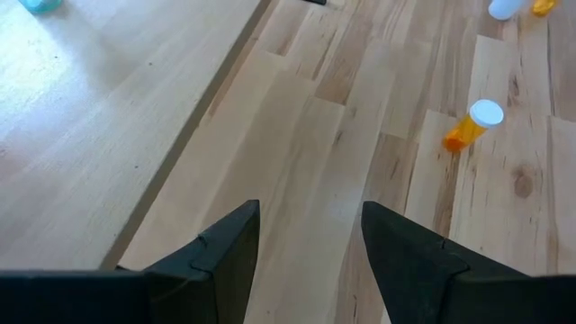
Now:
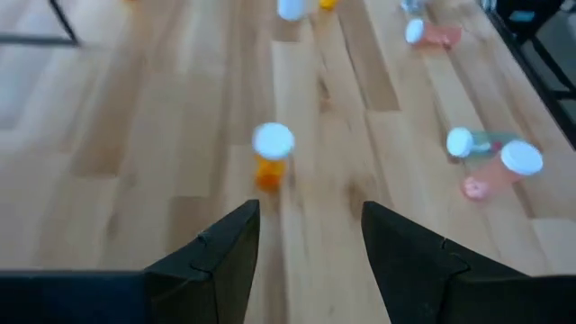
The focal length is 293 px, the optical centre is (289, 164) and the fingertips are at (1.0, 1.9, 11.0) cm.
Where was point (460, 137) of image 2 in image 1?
out of view
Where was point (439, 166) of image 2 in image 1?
out of view
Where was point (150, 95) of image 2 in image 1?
[373, 55]
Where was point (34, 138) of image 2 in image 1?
[296, 64]
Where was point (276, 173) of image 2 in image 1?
[462, 140]
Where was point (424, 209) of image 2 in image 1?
out of view
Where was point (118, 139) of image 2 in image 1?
[347, 80]
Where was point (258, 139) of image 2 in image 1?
[473, 108]
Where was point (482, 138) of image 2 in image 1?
out of view
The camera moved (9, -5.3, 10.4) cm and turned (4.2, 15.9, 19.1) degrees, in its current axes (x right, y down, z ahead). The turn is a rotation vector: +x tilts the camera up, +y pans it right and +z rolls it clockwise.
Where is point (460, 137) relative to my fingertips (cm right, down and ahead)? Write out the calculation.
Match in image 1: out of view, so can't triangulate
Depth ≈ 27.1 cm
Right of the camera ≈ 16.0 cm
Down from the camera ≈ -2.6 cm
From the fingertips = (right, down, depth) − fingertips = (16.0, -2.6, 27.1) − (1.0, 1.9, 11.0) = (15.0, -4.5, 16.1) cm
Between the fingers? no
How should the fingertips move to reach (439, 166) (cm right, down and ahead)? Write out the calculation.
Match in image 1: out of view, so can't triangulate
Depth ≈ 27.5 cm
Right of the camera = (x − centre x) × depth ÷ focal length = (439 − 289) × 27.5 ÷ 293 = 14.1 cm
Down from the camera = (y − centre y) × depth ÷ focal length = (166 − 164) × 27.5 ÷ 293 = 0.2 cm
From the fingertips = (right, down, depth) − fingertips = (14.1, 0.2, 27.5) − (1.0, 1.9, 11.0) = (13.1, -1.7, 16.5) cm
Between the fingers? no
